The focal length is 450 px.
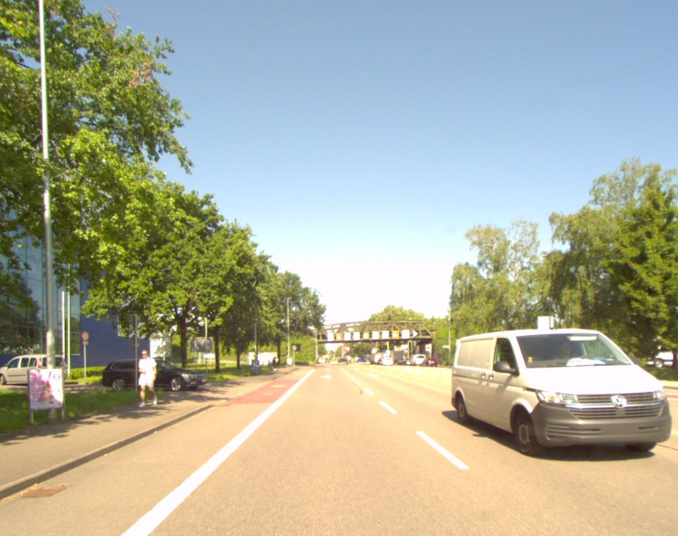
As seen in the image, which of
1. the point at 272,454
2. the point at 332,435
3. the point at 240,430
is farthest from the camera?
the point at 240,430

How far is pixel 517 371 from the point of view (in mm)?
7740

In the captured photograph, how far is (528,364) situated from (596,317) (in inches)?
1151

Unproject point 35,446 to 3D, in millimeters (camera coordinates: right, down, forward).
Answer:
(-5649, 3285, 7753)

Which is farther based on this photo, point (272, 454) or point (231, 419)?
point (231, 419)

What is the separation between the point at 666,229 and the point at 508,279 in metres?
23.3

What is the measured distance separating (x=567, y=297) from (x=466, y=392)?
97.0 feet

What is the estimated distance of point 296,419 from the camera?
11.7m

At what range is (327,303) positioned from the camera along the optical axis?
239ft

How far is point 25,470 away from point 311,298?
215 feet

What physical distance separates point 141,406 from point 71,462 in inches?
262

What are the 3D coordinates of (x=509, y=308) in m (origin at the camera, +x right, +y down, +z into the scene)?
(21.21, 5.21, 56.61)

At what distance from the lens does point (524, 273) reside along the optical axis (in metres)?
55.8

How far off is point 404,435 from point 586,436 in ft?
11.2

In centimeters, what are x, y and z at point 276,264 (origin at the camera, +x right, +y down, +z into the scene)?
(-490, -11, 3545)

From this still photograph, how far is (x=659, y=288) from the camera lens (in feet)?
90.2

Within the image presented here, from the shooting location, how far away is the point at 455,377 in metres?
9.55

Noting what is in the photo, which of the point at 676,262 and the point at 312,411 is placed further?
the point at 676,262

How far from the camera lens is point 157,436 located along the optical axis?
9.54 metres

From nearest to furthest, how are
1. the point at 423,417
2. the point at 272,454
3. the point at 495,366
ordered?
1. the point at 272,454
2. the point at 495,366
3. the point at 423,417

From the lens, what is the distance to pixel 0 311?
12.7 m

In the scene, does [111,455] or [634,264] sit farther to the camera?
[634,264]

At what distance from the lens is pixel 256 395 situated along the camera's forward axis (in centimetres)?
1978
